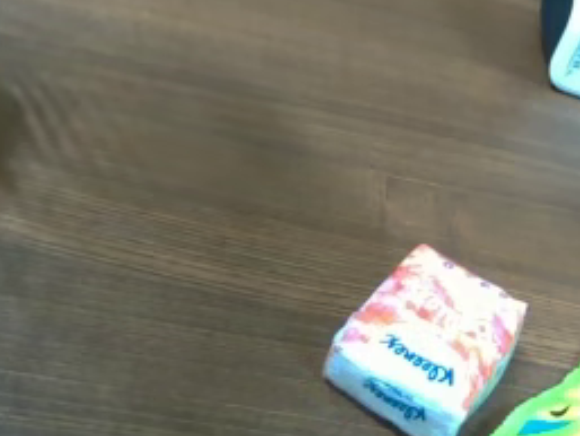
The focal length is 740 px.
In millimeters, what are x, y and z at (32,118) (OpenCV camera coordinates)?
(-123, -48, 349)

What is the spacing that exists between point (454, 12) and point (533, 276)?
26.5cm

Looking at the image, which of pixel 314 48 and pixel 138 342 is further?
pixel 314 48

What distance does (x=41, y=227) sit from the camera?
0.303m

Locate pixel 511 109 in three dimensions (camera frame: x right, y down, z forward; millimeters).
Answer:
(142, -70, 465)

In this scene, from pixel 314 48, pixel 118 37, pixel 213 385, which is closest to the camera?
pixel 213 385

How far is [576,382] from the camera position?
30.0 cm

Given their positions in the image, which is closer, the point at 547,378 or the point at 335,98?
the point at 547,378

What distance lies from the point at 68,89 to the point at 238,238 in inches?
4.90

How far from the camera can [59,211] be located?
0.312m

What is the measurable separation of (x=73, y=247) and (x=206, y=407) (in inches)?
3.48

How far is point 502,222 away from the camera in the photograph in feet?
1.248

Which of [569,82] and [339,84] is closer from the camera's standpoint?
[339,84]

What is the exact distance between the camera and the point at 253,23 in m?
0.462

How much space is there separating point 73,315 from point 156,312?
0.102 ft

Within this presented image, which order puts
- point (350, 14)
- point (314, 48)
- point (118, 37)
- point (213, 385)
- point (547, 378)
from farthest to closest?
1. point (350, 14)
2. point (314, 48)
3. point (118, 37)
4. point (547, 378)
5. point (213, 385)

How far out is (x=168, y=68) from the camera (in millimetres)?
405

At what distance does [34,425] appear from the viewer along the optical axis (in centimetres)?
24.4

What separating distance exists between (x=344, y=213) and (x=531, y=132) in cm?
16.5

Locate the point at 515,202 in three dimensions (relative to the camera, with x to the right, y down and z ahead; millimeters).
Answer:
(123, -9, 396)

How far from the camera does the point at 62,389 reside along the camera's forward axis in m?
0.255

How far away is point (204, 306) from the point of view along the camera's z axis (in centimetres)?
29.5

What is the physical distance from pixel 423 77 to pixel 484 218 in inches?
4.93
